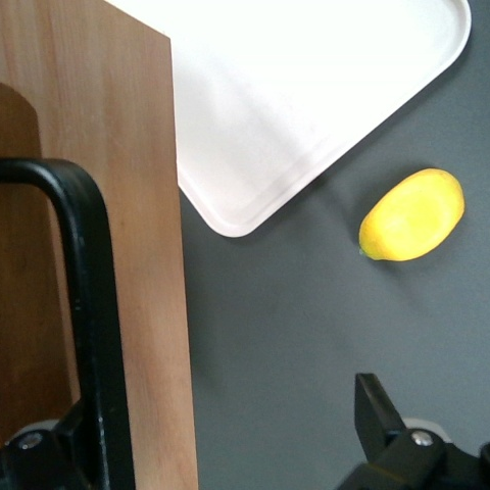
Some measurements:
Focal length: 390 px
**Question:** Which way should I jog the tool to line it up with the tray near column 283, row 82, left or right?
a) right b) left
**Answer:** a) right

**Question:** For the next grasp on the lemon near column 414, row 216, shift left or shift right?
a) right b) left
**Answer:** a) right

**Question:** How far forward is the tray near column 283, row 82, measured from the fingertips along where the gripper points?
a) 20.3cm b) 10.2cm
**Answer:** a) 20.3cm

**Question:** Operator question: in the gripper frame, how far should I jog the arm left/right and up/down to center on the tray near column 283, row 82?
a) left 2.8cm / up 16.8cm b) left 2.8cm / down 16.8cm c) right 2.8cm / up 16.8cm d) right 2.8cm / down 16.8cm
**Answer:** c) right 2.8cm / up 16.8cm

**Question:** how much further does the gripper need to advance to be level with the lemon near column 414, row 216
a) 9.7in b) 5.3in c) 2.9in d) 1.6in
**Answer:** b) 5.3in

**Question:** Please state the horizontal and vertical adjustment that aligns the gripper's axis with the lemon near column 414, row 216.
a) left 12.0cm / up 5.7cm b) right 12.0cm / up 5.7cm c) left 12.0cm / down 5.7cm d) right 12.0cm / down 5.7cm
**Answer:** b) right 12.0cm / up 5.7cm

